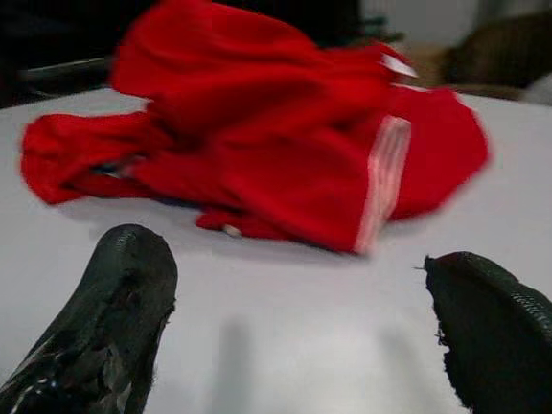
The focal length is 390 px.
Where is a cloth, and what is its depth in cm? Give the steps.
Position in the image: (295, 141)
Edges: (241, 233), (276, 20)
Apparent size = sqrt((276 - 241)^2 + (233 - 20)^2) = 216 px
Real size ≈ 17.0 cm
Distance from the camera = focal length * real size / apparent size = 390 * 17.0 / 216 = 30.7 cm
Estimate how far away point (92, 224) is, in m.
0.34
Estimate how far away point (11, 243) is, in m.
0.32
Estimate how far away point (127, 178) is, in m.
0.35
